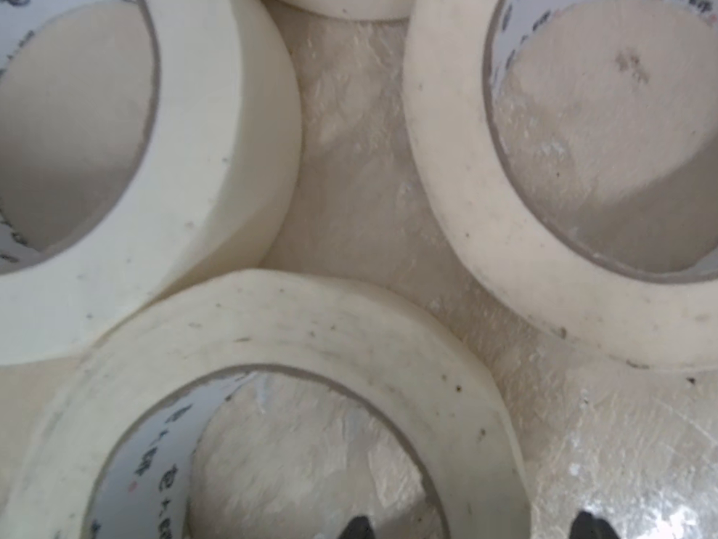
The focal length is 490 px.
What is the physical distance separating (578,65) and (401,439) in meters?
0.108

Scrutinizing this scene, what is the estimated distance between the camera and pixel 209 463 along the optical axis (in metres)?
0.156

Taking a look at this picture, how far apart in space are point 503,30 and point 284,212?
77 mm

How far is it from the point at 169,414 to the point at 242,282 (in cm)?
3.6

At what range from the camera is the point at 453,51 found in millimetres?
105

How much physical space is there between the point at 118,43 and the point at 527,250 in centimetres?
13.9

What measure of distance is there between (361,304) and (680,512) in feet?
0.343

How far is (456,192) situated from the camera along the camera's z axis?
10.3cm

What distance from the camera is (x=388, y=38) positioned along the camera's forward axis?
0.147 meters

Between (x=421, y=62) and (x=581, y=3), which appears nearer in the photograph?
(x=421, y=62)

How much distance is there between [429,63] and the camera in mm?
106

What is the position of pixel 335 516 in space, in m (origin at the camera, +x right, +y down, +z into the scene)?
(-0.005, 0.066, 0.145)

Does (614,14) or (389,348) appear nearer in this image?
(389,348)

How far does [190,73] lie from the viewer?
0.396 feet

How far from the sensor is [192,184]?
0.120 m

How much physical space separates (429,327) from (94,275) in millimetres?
74

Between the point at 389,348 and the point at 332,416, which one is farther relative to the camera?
the point at 332,416

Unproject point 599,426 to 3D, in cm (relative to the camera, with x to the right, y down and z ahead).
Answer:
(6.7, 4.1, 12.6)

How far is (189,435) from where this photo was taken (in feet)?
0.491

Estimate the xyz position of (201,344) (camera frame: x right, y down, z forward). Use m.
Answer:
(-0.032, 0.015, 0.117)

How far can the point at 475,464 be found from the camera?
10.0cm
